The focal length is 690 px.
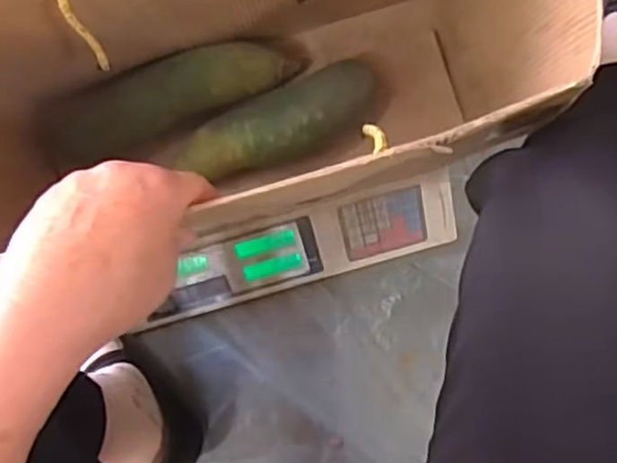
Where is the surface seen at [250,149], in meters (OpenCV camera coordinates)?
(-0.046, -0.066, 0.544)

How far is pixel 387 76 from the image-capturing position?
0.585 metres

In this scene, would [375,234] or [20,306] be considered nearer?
[20,306]

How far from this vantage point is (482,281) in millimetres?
331

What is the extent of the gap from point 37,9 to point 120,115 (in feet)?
0.487

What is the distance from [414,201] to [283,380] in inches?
8.74

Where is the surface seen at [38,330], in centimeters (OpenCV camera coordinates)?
(-10.2, 3.7, 26.1)

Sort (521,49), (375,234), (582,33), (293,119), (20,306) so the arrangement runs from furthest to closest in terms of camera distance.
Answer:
1. (375,234)
2. (293,119)
3. (521,49)
4. (582,33)
5. (20,306)

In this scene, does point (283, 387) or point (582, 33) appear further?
point (283, 387)

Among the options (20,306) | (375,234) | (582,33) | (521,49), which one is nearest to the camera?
(20,306)

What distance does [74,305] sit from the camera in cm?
27.3

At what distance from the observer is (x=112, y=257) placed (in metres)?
0.285

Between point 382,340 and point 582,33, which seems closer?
point 582,33

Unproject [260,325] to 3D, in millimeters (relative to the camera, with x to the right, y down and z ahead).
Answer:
(-48, 91, 695)

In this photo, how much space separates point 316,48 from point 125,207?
33.6 cm

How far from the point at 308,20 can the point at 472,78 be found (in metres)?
0.149

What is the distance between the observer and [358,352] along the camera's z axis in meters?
0.694

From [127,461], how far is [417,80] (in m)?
0.400

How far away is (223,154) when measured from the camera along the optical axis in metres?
0.552

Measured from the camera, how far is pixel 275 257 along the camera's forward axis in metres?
0.652

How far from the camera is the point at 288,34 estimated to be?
0.585m

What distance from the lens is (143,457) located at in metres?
0.600

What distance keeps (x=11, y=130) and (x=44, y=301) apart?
294 mm
